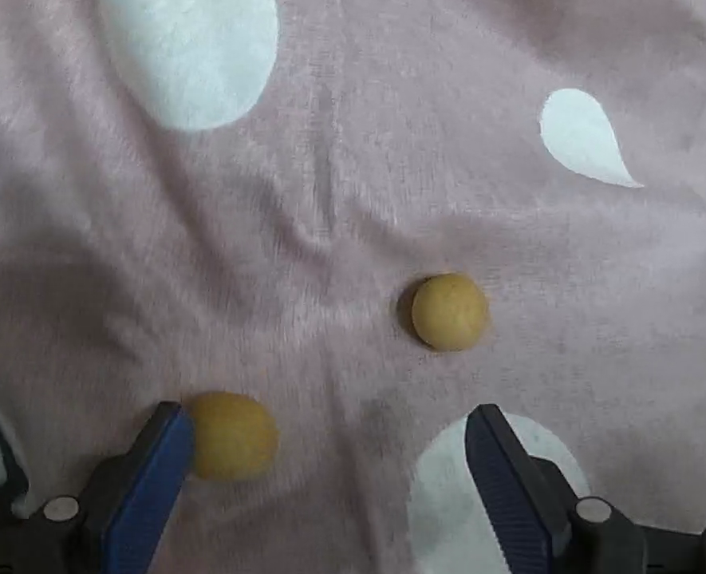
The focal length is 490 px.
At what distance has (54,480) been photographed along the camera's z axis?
0.299ft

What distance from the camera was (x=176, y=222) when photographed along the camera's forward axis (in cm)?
13.1

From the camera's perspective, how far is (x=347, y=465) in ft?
0.460

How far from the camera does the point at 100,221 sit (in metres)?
0.111

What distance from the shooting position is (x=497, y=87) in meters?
0.193

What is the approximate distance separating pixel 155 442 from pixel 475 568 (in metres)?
0.100

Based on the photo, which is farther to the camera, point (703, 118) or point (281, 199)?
point (703, 118)

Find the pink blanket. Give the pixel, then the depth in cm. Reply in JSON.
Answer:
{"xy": [336, 181], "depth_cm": 14.8}

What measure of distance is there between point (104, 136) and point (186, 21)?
0.038 metres

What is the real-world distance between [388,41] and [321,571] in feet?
0.565

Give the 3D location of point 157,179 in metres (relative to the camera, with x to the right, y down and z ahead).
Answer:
(-0.053, -0.030, 0.125)

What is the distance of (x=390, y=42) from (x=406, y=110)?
0.088 ft

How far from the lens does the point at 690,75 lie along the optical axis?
0.226 m

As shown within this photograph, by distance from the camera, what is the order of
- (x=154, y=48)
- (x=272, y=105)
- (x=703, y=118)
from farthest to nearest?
(x=703, y=118)
(x=272, y=105)
(x=154, y=48)

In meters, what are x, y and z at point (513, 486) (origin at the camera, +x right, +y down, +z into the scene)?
(0.032, 0.039, 0.088)

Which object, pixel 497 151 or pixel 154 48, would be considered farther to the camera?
pixel 497 151

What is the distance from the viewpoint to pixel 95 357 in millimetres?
107

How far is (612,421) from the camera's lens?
16.2cm
